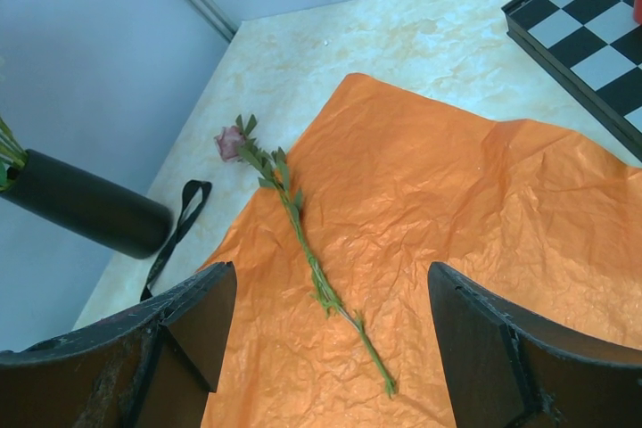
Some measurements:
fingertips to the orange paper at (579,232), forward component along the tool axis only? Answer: About 10.9 centimetres along the axis.
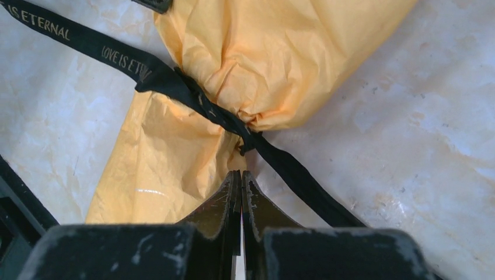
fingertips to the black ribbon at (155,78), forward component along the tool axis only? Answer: About 4.8 centimetres along the axis.
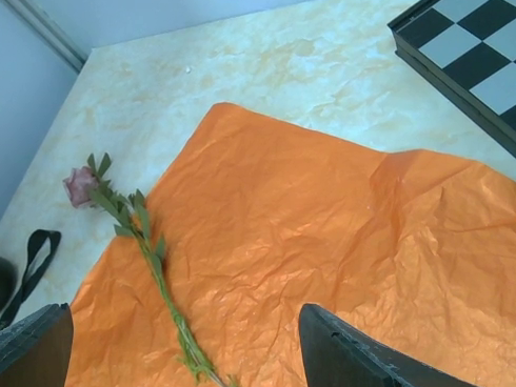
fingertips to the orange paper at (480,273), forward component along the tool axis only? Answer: About 11.1 centimetres along the axis.
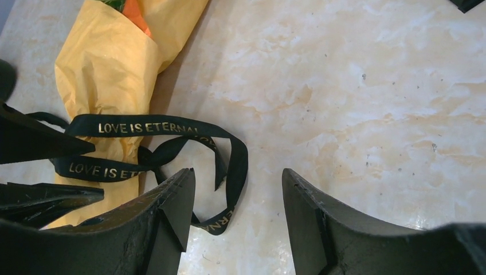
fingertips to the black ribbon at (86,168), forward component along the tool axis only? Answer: About 5.9 centimetres along the axis.
